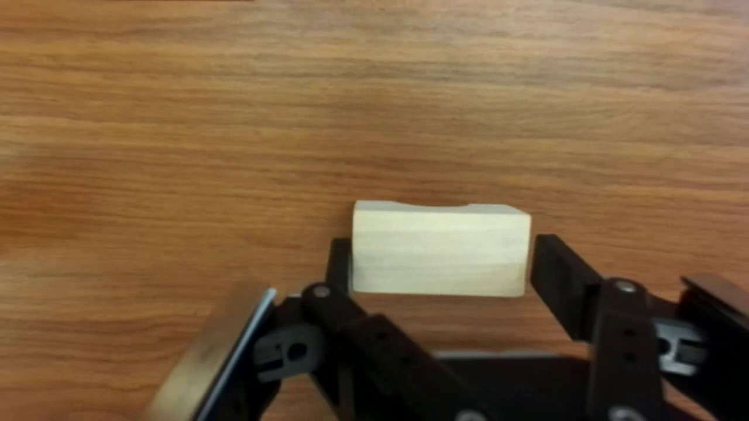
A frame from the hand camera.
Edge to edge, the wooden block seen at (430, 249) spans 3.2 cm.
